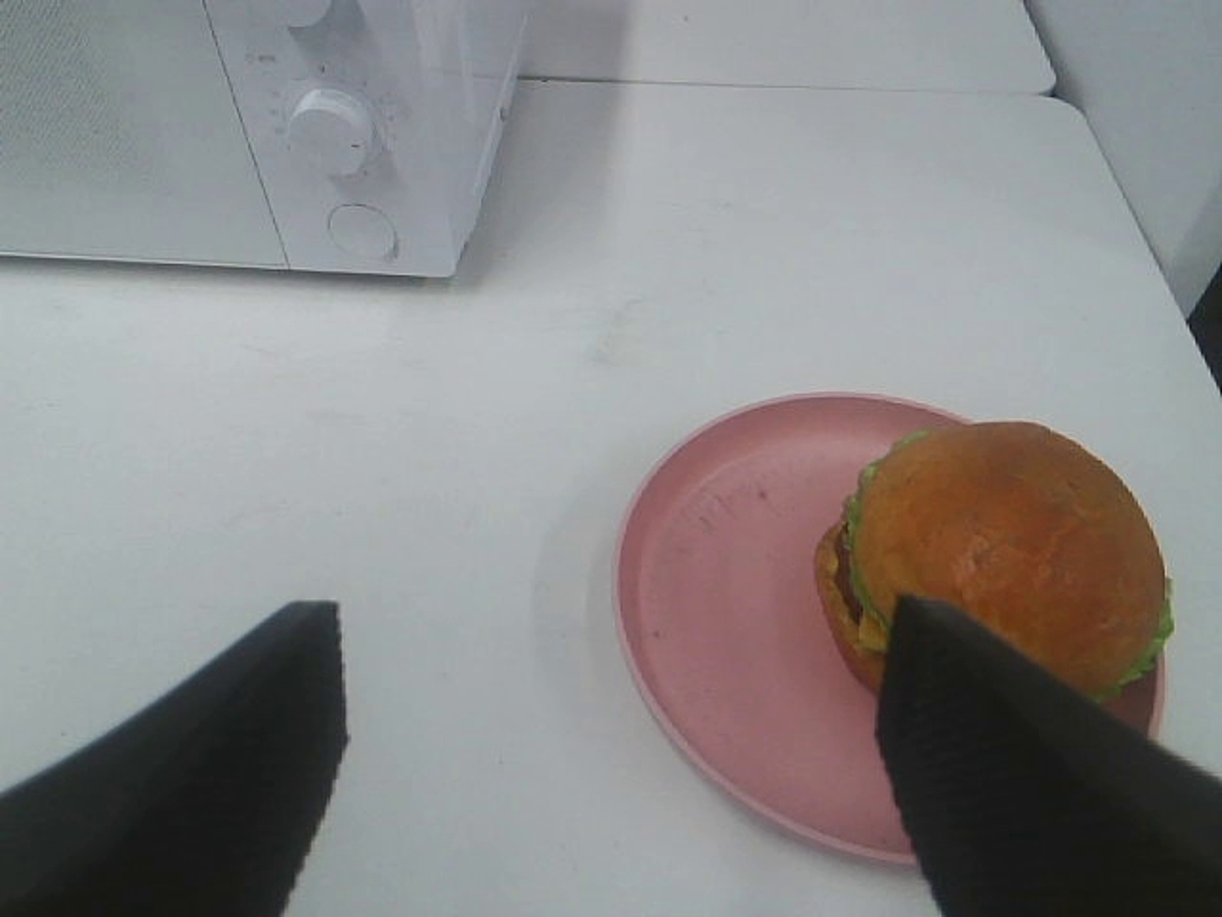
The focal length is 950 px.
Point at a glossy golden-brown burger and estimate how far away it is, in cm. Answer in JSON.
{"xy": [1003, 554], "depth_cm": 29.5}
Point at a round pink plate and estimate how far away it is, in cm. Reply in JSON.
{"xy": [736, 575], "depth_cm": 41.2}
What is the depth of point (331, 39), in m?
0.427
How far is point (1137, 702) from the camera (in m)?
0.356
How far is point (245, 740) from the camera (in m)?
0.091
